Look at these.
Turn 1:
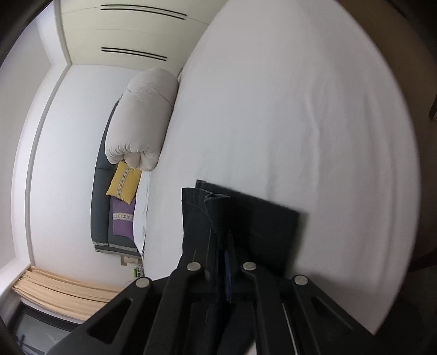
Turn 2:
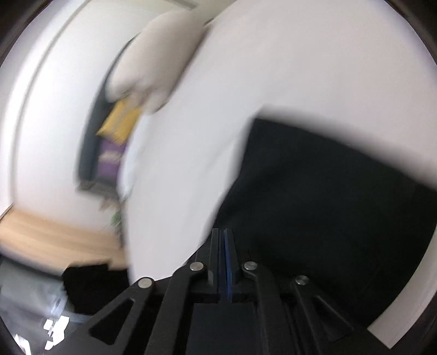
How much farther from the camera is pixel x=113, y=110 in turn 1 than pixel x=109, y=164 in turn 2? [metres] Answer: 0.25
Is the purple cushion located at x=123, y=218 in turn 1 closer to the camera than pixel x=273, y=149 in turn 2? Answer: no
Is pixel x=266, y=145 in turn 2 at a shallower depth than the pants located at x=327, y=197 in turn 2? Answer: no
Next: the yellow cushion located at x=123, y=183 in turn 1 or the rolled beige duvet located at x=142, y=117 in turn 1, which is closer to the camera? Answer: rolled beige duvet
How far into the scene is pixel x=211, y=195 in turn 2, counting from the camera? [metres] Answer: 0.24
